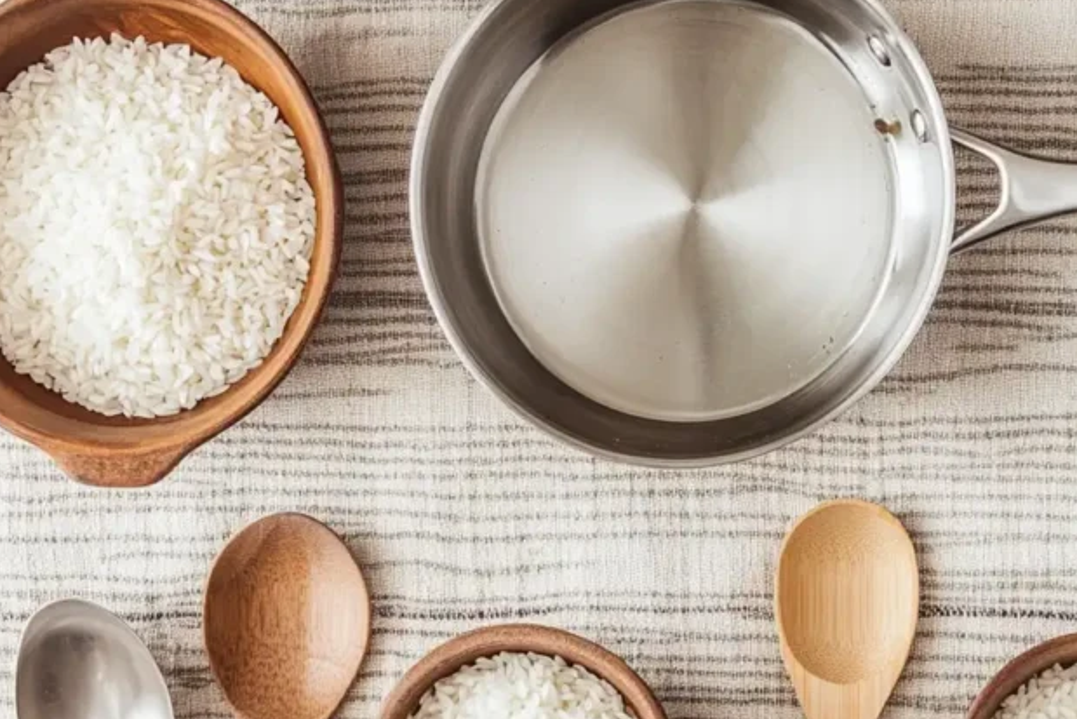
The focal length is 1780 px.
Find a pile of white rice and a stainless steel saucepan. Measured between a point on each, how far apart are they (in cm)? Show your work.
Pile of white rice: pixel (131, 225), depth ~ 56.3 cm
Stainless steel saucepan: pixel (710, 194), depth ~ 59.4 cm
Offset across the image ~ 18.4 cm
Depth offset = 59.4 - 56.3 = 3.1 cm
Total distance = sqrt(offset across the image**2 + depth offset**2) = sqrt(18.4**2 + 3.1**2) = 18.7 cm
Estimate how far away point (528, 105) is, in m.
0.60
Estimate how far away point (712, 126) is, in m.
0.60
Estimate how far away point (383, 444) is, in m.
0.62
